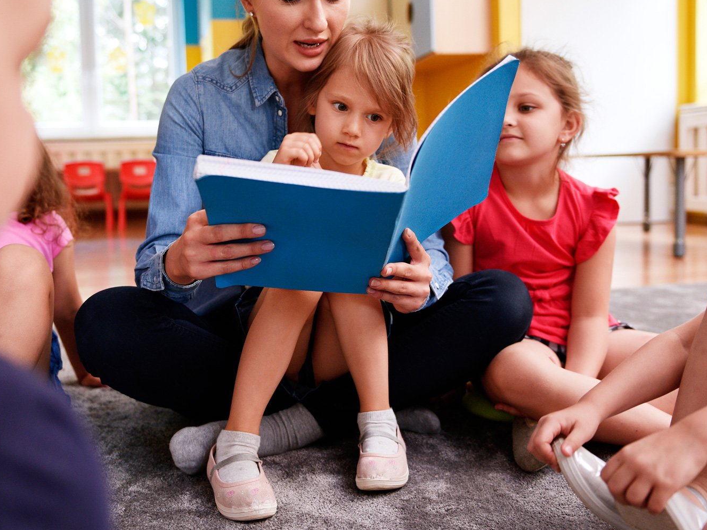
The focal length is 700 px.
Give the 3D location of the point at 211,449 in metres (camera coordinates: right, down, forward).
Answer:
(-0.19, 0.25, 0.97)

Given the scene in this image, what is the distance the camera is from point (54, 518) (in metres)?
0.27

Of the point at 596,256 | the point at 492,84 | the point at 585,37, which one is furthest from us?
the point at 585,37

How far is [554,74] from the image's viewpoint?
123 cm

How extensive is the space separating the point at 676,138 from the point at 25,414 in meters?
4.67

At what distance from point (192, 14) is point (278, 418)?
5273mm

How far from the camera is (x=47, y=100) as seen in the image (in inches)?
222

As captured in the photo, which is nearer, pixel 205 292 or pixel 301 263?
pixel 301 263

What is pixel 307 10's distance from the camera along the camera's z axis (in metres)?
1.03

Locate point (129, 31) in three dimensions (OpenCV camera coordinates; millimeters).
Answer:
(-1858, -1938, 5699)

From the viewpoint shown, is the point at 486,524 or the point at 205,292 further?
the point at 205,292

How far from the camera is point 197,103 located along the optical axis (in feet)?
3.56

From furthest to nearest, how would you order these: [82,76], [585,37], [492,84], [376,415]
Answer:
1. [82,76]
2. [585,37]
3. [376,415]
4. [492,84]

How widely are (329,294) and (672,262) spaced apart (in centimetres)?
226

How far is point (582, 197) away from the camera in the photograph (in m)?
1.24

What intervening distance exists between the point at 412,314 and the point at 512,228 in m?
0.28

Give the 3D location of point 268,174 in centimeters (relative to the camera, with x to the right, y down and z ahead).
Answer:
(-8, -9, 68)

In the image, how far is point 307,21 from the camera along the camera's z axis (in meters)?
1.03

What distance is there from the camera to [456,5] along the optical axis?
414 centimetres

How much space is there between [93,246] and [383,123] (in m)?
3.20

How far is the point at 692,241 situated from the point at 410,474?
308cm

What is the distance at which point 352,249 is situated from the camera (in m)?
0.78

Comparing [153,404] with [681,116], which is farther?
[681,116]
